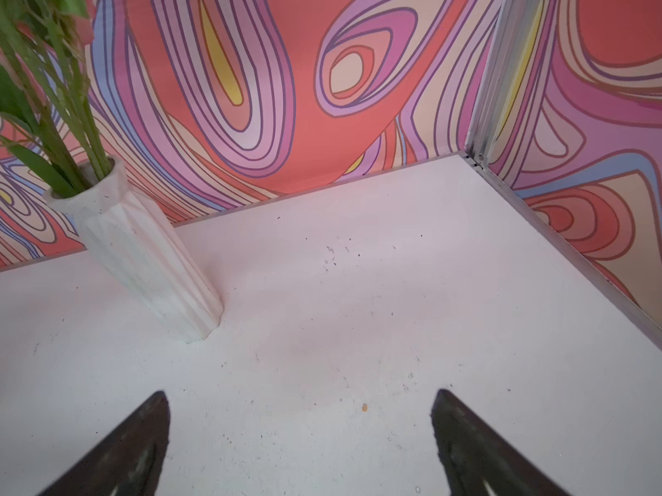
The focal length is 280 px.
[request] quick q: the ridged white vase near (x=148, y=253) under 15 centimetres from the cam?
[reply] Nope.
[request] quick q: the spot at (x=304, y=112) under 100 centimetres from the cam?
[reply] Yep.
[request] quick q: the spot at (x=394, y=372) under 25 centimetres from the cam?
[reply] Nope.
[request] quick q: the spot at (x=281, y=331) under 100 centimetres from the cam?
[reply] Yep.
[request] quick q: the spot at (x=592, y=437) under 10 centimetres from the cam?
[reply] Nope.
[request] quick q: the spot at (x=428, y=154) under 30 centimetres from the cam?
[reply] Nope.
